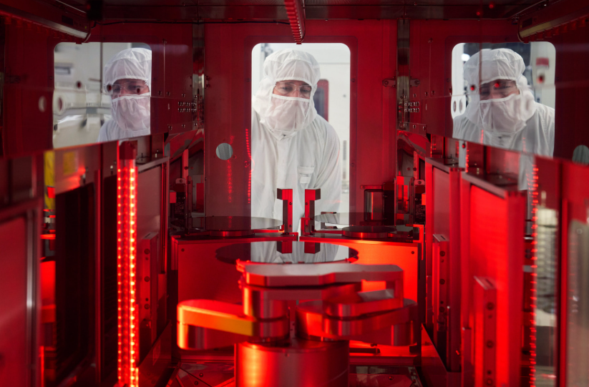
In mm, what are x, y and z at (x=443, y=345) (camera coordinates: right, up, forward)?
(609, -624, 2436)

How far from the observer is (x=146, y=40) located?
3185 millimetres

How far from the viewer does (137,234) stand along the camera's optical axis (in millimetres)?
1993

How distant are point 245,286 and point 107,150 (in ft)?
1.83

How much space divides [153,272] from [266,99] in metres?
2.07

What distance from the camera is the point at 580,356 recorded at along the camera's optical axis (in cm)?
107

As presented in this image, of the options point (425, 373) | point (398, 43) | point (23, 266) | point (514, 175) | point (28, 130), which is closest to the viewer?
point (23, 266)

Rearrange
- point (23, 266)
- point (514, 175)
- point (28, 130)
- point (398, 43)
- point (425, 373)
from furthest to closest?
1. point (398, 43)
2. point (425, 373)
3. point (28, 130)
4. point (514, 175)
5. point (23, 266)

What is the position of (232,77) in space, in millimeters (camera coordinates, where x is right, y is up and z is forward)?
(-412, 766, 3968)

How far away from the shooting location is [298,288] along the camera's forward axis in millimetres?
1553

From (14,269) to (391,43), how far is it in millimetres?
3294

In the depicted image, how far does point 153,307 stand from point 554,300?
1.56 m

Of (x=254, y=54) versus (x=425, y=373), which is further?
(x=254, y=54)

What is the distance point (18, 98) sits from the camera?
1.86 m

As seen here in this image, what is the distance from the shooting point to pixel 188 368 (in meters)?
2.96

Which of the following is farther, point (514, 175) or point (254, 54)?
point (254, 54)

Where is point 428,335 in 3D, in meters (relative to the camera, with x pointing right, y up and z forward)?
(0.63, -0.67, 2.79)

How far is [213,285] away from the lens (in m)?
3.15

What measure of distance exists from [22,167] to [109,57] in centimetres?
136

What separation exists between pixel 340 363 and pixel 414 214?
1952 millimetres

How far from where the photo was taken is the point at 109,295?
177 centimetres

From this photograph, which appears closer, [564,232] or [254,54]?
[564,232]

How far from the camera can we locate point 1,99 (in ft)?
6.29
